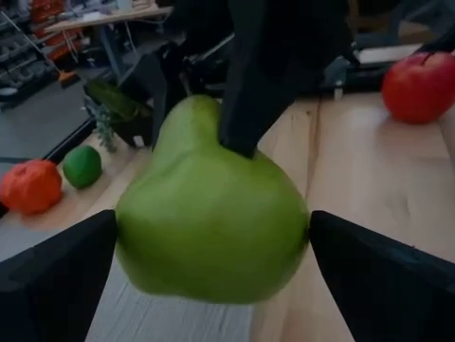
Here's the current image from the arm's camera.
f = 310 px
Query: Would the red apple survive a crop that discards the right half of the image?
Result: No
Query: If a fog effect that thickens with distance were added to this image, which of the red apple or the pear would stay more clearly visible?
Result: The pear
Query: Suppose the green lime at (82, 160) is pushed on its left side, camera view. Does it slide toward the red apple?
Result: Yes
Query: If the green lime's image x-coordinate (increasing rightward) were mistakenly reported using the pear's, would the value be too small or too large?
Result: Too large
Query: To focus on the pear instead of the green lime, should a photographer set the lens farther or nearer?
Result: Nearer
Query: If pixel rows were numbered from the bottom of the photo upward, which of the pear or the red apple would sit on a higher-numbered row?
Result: The red apple
